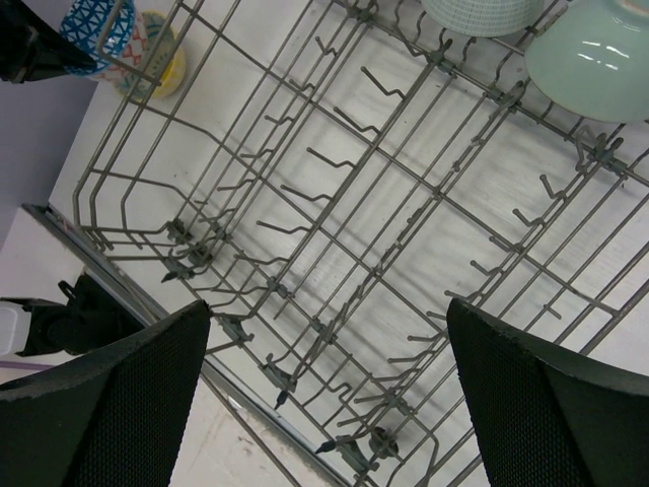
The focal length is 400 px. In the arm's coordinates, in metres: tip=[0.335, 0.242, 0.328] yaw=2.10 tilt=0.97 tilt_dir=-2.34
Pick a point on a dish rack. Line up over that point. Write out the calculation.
Dish rack: at (355, 164)
Going straight down, the gripper lands at: (436, 276)
Offset right in the picture ≈ -0.090 m
Offset up in the picture ≈ 0.129 m
Picture right, in the arm's axes = (cos(yaw), sin(yaw)) = (cos(2.10), sin(2.10)) = (-0.505, 0.863)
Picture up, in the arm's axes = (-sin(yaw), cos(yaw)) = (-0.863, -0.505)
Move = offset right × picture right + offset up × picture up = -0.090 × (-0.505, 0.863) + 0.129 × (-0.863, -0.505) = (-0.066, -0.143) m
Goal = tip + move = (0.335, 0.242) + (-0.066, -0.143) = (0.269, 0.099) m
Length of the move = √((-0.066)² + (-0.143)²) = 0.157 m
Lined up before moving (within 0.02 m)? 0.157 ≥ 0.02, so no
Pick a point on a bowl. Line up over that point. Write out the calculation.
Bowl: at (589, 61)
Going straight down, the gripper lands at: (436, 276)
Offset right in the picture ≈ 0.126 m
Offset up in the picture ≈ 0.160 m
Picture right, in the arm's axes = (cos(yaw), sin(yaw)) = (cos(2.10), sin(2.10)) = (-0.505, 0.863)
Picture up, in the arm's axes = (-sin(yaw), cos(yaw)) = (-0.863, -0.505)
Move = offset right × picture right + offset up × picture up = 0.126 × (-0.505, 0.863) + 0.160 × (-0.863, -0.505) = (-0.202, 0.028) m
Goal = tip + move = (0.335, 0.242) + (-0.202, 0.028) = (0.133, 0.270) m
Length of the move = √((-0.202)² + 0.028²) = 0.204 m
Lined up before moving (within 0.02 m)? 0.204 ≥ 0.02, so no
